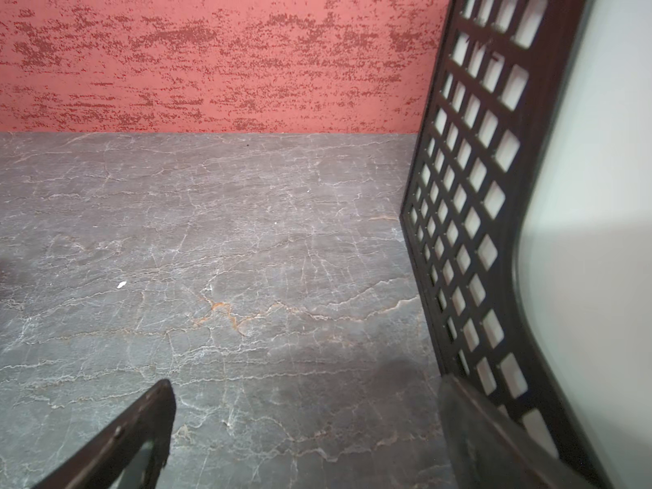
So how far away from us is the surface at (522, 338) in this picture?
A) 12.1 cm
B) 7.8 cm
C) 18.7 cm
A)
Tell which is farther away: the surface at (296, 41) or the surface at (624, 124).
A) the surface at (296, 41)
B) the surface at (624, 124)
A)
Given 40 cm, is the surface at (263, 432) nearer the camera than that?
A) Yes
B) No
A)
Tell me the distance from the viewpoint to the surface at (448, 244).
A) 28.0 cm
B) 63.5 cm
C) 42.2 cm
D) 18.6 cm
D)
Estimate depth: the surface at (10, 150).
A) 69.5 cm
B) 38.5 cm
B)
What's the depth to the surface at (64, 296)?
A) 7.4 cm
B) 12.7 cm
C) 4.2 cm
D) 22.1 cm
D)
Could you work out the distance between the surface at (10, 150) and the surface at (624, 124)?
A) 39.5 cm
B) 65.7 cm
B)
